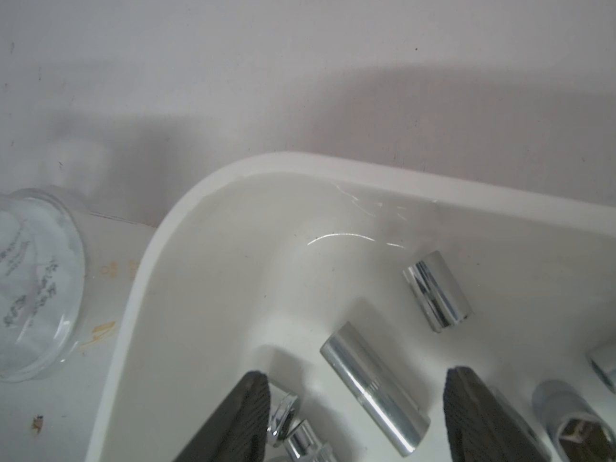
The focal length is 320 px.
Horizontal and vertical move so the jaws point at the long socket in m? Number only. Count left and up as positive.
-0.013, -0.031
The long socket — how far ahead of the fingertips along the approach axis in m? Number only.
0.016
